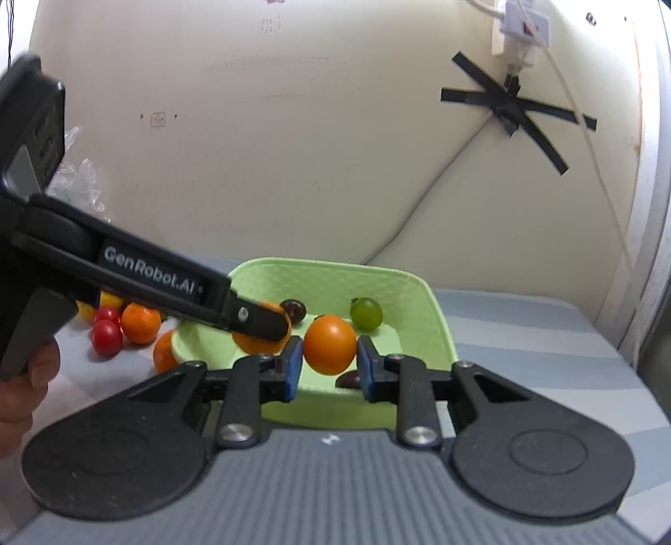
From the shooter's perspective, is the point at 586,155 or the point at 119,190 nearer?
the point at 586,155

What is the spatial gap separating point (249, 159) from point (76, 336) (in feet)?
0.995

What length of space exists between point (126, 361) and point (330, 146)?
0.317 metres

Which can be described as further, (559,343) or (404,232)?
(404,232)

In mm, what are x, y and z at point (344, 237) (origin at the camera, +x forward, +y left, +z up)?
(390, -17, 42)

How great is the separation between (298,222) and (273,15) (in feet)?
0.960

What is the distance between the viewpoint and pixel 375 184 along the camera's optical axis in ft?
1.173

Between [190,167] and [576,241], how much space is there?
21.53 inches

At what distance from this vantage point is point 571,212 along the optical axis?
0.974 feet

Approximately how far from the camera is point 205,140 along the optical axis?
1.287 feet

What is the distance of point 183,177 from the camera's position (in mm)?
423

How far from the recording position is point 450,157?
322 mm

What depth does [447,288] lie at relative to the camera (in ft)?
1.237

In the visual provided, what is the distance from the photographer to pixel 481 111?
29.2 cm

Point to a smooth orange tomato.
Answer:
(328, 343)

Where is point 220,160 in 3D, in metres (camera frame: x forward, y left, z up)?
(0.398, 0.154, 0.154)

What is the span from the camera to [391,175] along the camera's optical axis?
349 millimetres
